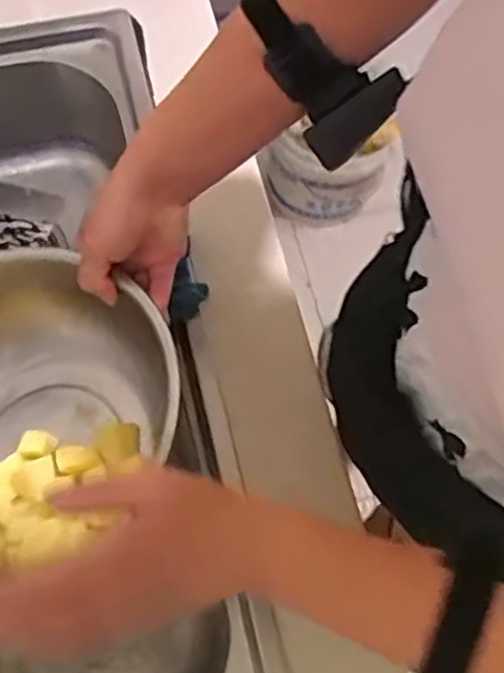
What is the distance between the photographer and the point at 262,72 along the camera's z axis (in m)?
0.452

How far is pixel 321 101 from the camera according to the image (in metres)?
0.468

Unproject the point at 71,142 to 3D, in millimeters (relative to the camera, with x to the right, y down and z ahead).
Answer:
(-221, -236, 861)

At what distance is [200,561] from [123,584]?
4.3cm

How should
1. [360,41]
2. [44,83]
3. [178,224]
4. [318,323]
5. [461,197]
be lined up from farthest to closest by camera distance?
[318,323] → [44,83] → [178,224] → [360,41] → [461,197]

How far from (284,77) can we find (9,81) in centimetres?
44.2

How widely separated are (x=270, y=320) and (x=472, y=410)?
0.909ft

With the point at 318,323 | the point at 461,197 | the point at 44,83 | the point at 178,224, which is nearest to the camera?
the point at 461,197

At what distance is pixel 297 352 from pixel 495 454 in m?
0.275

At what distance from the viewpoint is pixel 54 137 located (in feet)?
2.817

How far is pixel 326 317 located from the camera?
144.1 cm

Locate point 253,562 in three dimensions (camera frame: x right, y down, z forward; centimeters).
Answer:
(0.0, 11.7, 36.8)

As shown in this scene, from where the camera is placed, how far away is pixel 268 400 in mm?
655

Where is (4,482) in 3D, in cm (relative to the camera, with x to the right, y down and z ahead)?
(-19.4, 11.4, 54.2)

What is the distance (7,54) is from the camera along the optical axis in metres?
0.737

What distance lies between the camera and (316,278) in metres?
1.442

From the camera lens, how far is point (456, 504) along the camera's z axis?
18.29 inches

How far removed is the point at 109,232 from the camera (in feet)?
1.644

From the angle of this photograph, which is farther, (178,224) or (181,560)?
(178,224)

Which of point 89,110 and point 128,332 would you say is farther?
point 89,110

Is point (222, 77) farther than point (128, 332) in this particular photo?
No

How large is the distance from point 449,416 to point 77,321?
29.6cm

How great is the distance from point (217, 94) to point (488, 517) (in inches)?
12.46
